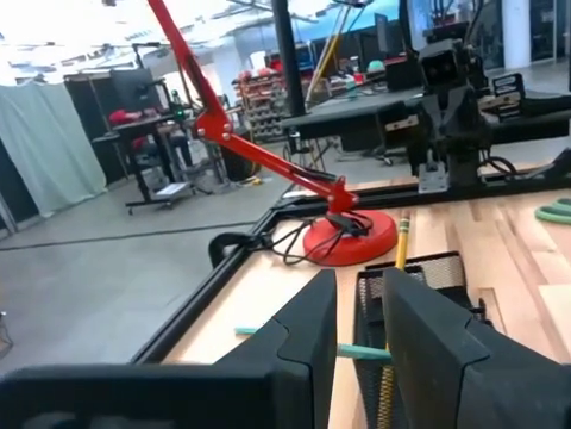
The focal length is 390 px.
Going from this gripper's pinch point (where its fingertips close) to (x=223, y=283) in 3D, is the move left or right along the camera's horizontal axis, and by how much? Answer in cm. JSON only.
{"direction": "left", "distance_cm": 11.1}

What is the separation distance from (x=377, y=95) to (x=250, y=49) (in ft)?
13.41

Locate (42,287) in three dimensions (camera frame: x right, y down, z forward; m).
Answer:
(-1.850, 0.562, 3.121)

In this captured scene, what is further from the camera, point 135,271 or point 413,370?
point 135,271

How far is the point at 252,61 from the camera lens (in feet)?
15.92

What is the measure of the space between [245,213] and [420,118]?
316.2cm

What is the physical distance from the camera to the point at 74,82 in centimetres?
494.9

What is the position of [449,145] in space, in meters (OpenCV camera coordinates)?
(0.278, -0.116, 0.630)

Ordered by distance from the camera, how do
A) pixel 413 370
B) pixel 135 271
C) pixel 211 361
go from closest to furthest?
pixel 413 370, pixel 211 361, pixel 135 271

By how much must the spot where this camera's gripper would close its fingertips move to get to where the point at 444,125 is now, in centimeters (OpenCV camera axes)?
(17.6, -13.0, 35.2)

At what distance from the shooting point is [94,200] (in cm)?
554.8

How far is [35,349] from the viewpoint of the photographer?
226.8 cm

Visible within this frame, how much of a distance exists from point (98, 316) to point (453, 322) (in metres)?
2.72

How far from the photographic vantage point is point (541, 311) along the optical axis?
0.35 m

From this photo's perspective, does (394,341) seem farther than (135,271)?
No

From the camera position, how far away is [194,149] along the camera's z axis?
4973 millimetres

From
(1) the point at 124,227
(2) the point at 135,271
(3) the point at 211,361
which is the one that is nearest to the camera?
(3) the point at 211,361

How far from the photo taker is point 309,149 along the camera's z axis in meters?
1.17

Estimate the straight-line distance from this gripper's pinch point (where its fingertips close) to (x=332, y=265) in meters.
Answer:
0.44

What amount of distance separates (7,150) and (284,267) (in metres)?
4.97

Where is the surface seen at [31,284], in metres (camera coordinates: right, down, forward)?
(-1.995, 0.552, 3.231)

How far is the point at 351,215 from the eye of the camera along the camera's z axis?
2.001 ft

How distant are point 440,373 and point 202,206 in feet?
13.80

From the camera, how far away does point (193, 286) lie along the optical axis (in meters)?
2.50

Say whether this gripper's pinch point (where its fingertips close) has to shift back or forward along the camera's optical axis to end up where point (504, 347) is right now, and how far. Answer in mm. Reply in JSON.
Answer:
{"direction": "back", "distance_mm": 48}

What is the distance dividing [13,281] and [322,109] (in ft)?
11.01

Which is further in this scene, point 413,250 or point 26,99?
point 26,99
